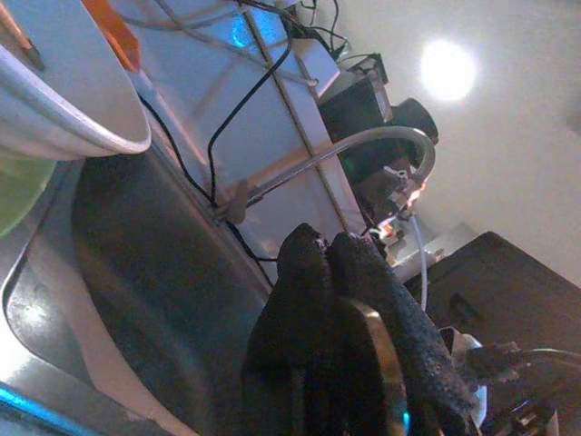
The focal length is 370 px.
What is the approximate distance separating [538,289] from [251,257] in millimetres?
497

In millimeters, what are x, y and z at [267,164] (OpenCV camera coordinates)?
(-43, -88, 605)

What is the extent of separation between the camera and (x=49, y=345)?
135 mm

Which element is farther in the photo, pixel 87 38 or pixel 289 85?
pixel 289 85

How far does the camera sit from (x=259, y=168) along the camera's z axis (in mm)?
605

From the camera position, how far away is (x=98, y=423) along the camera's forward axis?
0.135m

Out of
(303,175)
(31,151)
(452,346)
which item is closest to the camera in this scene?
(31,151)

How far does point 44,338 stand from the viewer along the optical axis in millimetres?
135

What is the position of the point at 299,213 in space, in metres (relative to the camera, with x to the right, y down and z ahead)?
(0.011, -0.010, 0.697)

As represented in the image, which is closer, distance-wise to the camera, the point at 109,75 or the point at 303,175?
the point at 109,75

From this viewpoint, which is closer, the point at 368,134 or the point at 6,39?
the point at 6,39

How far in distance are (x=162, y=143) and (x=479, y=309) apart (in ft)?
1.893

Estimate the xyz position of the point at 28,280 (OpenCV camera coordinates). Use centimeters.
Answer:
(-10.5, 2.5, 14.4)

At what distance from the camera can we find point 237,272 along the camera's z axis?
607 mm

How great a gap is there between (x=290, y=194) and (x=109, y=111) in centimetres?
49.8

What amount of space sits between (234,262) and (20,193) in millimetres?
456

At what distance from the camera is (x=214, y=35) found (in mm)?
480

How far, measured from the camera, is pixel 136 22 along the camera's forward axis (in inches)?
17.82

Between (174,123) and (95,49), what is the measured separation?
35.5cm

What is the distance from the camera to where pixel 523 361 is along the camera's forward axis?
0.194 m

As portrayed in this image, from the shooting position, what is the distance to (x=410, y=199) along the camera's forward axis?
0.465 m

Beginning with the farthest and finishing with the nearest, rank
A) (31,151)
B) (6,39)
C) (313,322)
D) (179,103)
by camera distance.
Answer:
(179,103) > (6,39) > (31,151) > (313,322)

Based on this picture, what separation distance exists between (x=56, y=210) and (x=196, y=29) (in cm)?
37.1
